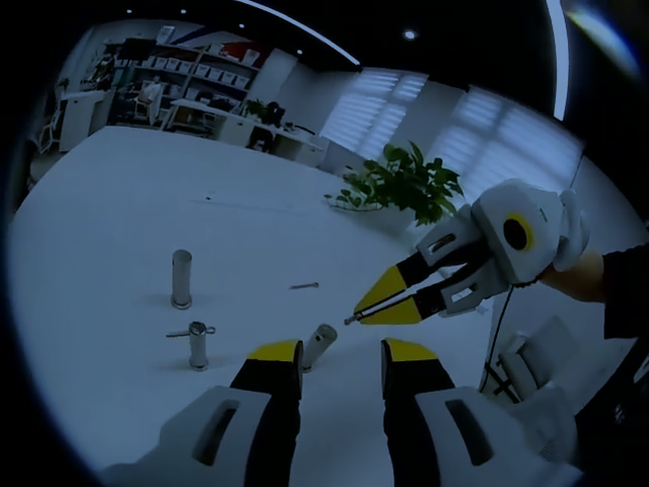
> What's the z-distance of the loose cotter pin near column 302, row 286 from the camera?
12.4 in.
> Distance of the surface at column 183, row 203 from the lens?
12.3 in.
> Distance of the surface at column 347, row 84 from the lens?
143.3 in.
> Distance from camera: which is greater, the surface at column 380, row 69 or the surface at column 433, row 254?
The surface at column 380, row 69.
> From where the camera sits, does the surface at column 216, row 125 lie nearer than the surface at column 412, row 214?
No.
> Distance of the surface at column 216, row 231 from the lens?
12.2 in.
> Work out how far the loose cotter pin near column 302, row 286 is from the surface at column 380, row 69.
180.9 in.
